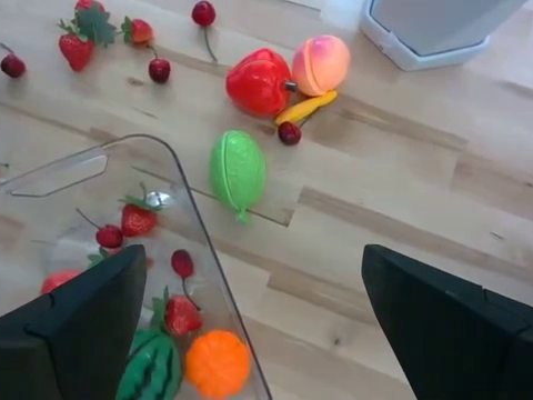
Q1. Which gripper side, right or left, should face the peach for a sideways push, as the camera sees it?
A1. Right

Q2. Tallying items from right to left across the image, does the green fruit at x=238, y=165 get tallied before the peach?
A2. No

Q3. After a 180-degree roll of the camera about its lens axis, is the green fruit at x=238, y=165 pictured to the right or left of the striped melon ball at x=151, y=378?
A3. Left

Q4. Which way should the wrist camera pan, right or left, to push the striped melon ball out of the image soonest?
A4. Right

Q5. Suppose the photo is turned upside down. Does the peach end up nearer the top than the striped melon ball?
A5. No

